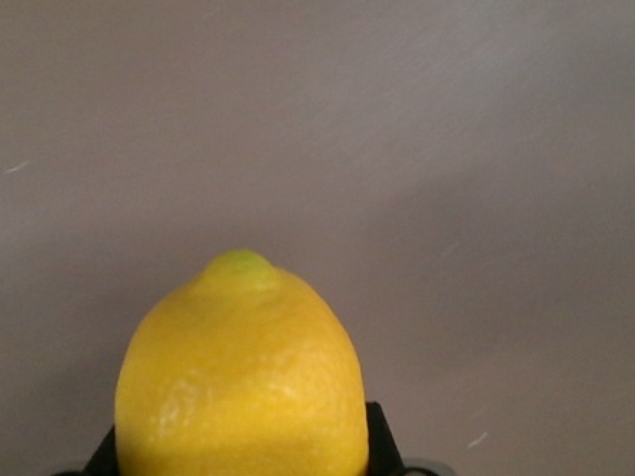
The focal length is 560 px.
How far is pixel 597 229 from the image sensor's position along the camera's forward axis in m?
0.28

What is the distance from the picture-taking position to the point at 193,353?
0.12 metres

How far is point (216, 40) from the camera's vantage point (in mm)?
254

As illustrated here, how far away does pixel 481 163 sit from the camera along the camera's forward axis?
10.73 inches

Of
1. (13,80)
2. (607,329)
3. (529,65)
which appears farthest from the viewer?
(607,329)

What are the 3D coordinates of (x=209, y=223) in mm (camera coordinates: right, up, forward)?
(-52, 7, 265)

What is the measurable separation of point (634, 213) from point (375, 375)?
0.500ft

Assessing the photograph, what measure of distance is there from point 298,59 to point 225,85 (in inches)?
1.44

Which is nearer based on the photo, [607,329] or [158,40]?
[158,40]

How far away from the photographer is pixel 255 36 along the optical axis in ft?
0.84

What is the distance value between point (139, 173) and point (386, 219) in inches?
4.76

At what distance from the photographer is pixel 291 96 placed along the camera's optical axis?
0.855 feet

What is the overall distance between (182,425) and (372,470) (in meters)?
0.04

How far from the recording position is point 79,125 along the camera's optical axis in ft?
0.83

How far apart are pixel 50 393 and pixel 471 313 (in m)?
0.21

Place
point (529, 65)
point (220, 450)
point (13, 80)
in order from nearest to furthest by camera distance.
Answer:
point (220, 450), point (13, 80), point (529, 65)

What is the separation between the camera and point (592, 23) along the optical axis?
10.59 inches

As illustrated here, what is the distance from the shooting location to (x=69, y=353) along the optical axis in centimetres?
26.6

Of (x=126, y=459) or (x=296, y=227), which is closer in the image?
(x=126, y=459)

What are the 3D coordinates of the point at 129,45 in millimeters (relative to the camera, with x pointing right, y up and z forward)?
(-88, 90, 251)

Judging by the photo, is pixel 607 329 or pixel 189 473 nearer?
pixel 189 473

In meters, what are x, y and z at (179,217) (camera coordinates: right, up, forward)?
(-0.066, 0.010, 0.263)

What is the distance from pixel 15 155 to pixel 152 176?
65 millimetres
